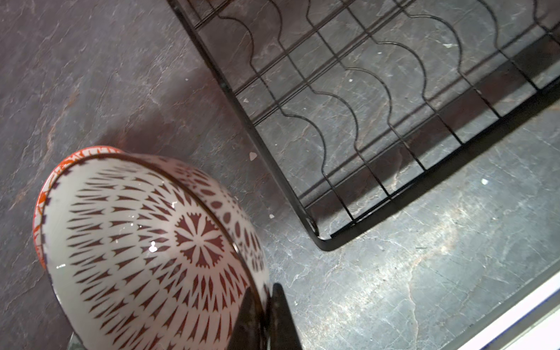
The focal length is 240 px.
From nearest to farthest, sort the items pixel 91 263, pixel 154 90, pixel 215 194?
pixel 215 194, pixel 91 263, pixel 154 90

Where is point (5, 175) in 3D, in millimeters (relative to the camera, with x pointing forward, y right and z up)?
(302, -379, -1)

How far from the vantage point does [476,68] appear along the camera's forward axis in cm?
23.3

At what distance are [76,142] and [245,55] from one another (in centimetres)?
24.4

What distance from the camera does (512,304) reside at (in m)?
0.219

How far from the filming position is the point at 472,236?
226 millimetres

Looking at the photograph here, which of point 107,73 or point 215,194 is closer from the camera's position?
point 215,194

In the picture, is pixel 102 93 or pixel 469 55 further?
pixel 102 93

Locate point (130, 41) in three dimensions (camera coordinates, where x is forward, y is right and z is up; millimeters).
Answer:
(289, -195, 163)

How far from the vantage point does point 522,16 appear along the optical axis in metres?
0.231

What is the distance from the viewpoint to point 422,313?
8.95 inches

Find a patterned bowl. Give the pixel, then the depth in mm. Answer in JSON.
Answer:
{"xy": [154, 256], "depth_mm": 141}

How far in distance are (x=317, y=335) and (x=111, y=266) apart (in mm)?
192

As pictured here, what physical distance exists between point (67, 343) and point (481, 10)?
55.5 cm

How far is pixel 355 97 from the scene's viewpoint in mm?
246

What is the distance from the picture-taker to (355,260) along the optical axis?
0.777ft

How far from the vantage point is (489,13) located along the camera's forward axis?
0.235 metres

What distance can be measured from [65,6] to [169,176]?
1.384 ft
